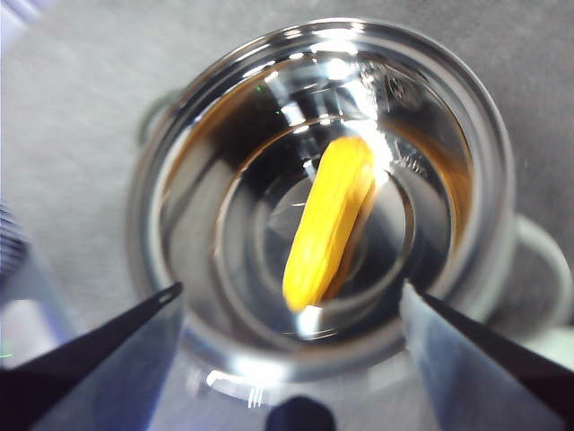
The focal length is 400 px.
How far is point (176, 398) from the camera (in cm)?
36.1
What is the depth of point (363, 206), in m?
0.31
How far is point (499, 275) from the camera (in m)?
0.20
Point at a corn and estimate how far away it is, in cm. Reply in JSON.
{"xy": [343, 183], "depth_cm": 28.8}
